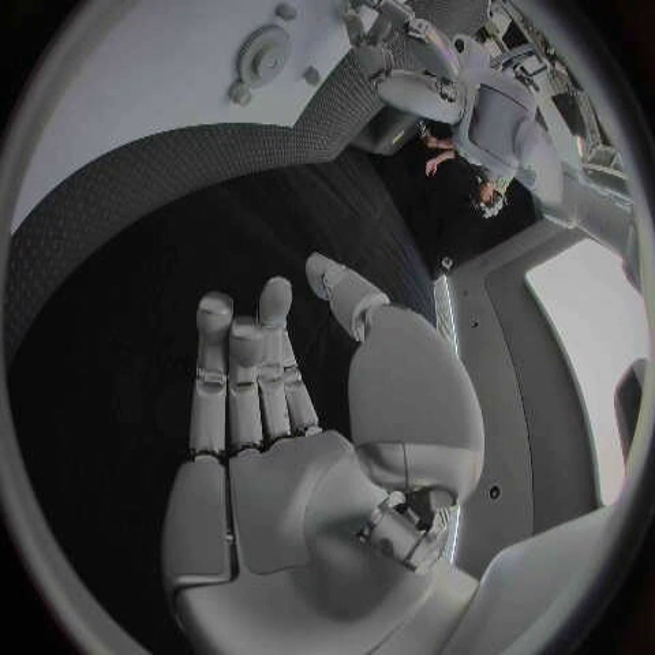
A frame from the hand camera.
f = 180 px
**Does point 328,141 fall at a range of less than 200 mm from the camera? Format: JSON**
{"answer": false}

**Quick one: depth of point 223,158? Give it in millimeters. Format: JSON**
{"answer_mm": 206}

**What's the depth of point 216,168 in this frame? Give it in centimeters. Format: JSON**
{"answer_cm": 21.0}

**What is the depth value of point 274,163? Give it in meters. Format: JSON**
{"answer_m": 0.339}

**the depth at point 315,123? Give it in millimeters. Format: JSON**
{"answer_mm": 308}

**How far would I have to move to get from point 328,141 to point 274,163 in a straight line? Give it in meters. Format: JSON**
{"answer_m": 0.212}

